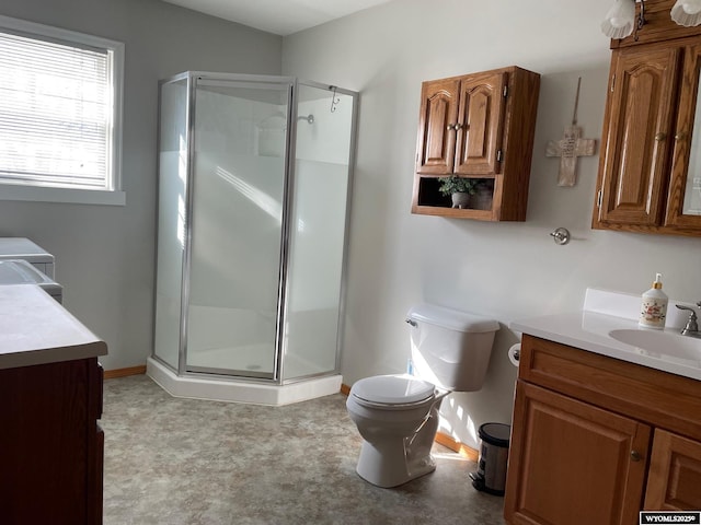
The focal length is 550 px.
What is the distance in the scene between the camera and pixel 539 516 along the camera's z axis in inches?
80.4

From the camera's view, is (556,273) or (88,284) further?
(88,284)

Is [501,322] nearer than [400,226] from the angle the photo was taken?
Yes

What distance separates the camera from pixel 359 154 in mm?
3463

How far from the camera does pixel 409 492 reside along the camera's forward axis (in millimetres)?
2467

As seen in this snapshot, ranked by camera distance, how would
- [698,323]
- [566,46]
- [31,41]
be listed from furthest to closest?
1. [31,41]
2. [566,46]
3. [698,323]

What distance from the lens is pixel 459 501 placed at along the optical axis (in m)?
2.42

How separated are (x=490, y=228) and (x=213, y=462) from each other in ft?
5.76

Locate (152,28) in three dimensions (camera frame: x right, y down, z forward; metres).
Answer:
(-1.26, -1.49, 3.51)

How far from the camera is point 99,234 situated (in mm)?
3451

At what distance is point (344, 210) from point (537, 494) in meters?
2.04

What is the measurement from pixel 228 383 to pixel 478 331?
1.61 m

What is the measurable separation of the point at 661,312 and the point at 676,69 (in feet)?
2.84

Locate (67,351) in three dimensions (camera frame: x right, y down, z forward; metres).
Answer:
(-0.63, 0.20, 1.23)

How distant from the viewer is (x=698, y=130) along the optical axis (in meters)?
1.90

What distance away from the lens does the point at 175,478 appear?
2.44 meters

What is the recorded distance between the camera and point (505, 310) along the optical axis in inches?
105

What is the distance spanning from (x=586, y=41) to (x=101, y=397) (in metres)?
2.27

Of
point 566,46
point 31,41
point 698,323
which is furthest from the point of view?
point 31,41

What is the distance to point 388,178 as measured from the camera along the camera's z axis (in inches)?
129

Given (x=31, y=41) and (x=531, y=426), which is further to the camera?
(x=31, y=41)

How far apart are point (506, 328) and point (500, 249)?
386 mm

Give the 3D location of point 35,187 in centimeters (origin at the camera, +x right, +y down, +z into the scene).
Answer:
(-182, -43, 318)
